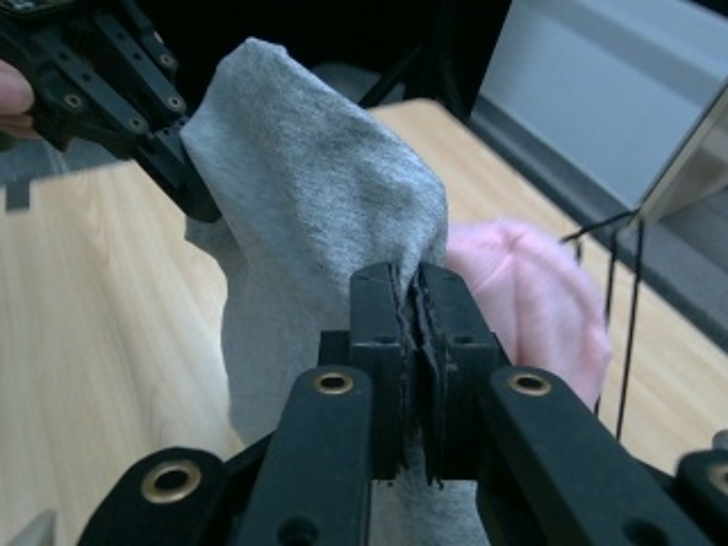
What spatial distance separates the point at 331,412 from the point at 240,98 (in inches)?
5.15

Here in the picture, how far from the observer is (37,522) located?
0.305 meters

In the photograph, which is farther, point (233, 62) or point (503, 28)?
point (503, 28)

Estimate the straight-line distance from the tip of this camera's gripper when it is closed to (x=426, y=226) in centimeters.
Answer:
2.1

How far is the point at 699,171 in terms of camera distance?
144.5 centimetres

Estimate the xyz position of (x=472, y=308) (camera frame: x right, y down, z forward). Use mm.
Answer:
(20, 6, 90)

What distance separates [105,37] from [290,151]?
0.117m

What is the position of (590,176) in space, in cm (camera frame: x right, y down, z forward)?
(71.1, -30.4, 155.1)

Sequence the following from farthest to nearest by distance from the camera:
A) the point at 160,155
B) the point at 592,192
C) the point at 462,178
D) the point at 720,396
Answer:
the point at 592,192, the point at 462,178, the point at 720,396, the point at 160,155

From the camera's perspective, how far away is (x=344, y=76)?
1.735 m

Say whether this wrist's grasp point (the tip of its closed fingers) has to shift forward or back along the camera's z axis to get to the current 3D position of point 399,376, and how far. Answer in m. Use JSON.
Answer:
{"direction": "back", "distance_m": 0.034}

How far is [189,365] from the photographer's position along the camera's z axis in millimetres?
390

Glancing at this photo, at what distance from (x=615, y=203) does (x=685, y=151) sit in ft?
0.814

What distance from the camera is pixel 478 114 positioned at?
186.2cm

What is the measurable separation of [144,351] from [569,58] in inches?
59.79

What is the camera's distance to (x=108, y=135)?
0.191 meters

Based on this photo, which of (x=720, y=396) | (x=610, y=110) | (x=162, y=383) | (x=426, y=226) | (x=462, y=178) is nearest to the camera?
(x=426, y=226)

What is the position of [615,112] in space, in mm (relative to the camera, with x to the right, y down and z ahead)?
(719, -459, 1411)

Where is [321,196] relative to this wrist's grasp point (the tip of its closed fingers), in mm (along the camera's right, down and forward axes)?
(-20, -28, 25)

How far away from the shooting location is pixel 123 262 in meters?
0.449

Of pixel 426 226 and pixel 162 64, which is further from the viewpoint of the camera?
pixel 162 64

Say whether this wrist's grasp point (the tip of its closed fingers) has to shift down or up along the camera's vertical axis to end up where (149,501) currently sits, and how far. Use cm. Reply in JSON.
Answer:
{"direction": "down", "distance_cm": 1.8}

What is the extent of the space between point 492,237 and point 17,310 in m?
0.387

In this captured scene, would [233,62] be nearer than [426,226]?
No

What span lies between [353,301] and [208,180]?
0.357 ft

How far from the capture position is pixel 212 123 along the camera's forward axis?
176 millimetres

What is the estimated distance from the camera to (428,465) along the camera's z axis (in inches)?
3.29
